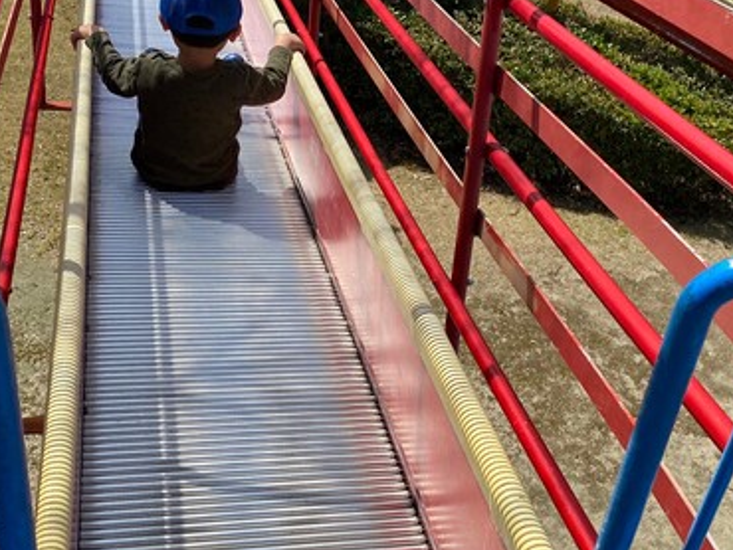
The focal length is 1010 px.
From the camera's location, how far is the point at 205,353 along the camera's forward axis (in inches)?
129

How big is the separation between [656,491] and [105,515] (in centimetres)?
140

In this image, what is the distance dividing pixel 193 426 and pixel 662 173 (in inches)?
237

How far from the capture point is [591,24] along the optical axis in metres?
10.4

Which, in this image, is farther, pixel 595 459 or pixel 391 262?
pixel 595 459

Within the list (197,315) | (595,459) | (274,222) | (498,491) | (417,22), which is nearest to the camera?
(498,491)

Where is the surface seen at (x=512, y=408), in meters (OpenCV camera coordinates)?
(0.40, 0.37, 2.74)

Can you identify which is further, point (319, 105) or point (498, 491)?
point (319, 105)

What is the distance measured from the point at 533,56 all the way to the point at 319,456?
6442mm

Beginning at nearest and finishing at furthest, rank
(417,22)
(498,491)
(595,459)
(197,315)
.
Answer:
1. (498,491)
2. (197,315)
3. (595,459)
4. (417,22)

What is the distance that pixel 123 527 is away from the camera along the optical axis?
2608 millimetres

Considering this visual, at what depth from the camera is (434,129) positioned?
28.3 ft

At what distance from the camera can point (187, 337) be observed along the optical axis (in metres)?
3.34

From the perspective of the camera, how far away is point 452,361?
8.33 feet

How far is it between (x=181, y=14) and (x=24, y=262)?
116 inches

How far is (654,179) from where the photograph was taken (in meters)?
8.15

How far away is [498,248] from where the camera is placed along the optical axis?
3.19 metres

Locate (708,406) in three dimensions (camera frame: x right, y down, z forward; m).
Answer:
(0.72, 0.28, 2.10)

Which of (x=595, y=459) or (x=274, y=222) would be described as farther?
(x=595, y=459)

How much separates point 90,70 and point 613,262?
413 centimetres

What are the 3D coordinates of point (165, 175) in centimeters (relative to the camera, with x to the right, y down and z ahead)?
(-81, -40, 407)

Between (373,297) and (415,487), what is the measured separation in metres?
0.67

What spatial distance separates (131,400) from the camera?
304 centimetres
